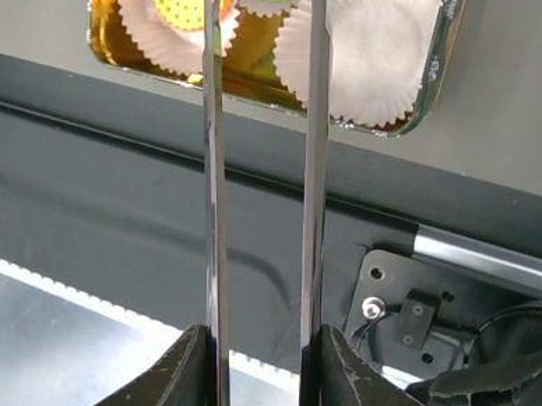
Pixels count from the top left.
### How far from the point at <355, 105> is the point at <475, 355> (centimetres)?
13.2

### Checking: how far is the point at <369, 66> from the point at <479, 251> (centimetres)?
11.2

### How far does the point at <523, 230> lie from the point of view of this shot (centimetres)?
28.5

### Are the camera and the point at <369, 66> separated by more than 10 cm?
yes

### Q: distance between the point at <486, 110> and the point at <478, 297> (centimetres)?
9.6

### Estimate the distance between the camera and the point at <479, 251>. Give it in centimetres.
28.6

### Tell me the distance from the camera to the point at <478, 297>. Give it in centimetres.
28.4

